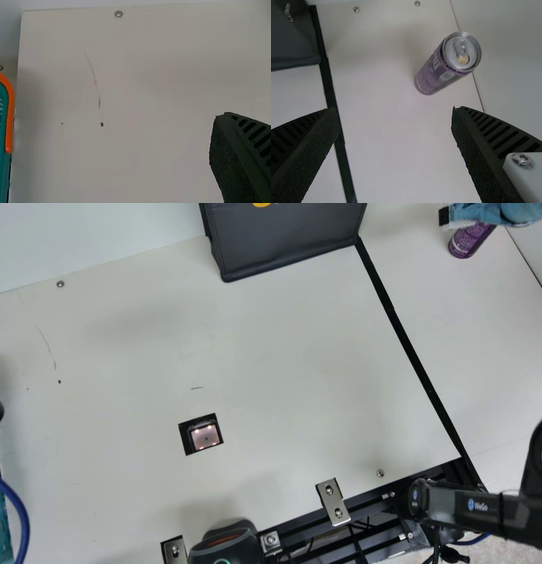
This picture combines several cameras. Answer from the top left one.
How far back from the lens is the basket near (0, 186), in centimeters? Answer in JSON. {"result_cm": 33.5}
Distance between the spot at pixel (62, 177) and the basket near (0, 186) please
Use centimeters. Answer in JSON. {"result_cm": 8.9}
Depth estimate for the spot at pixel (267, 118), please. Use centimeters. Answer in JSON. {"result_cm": 46.2}
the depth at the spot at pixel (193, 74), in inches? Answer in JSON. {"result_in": 19.1}
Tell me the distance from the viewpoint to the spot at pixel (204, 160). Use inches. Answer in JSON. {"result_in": 16.9}
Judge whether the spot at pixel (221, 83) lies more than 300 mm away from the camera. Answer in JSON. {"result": true}
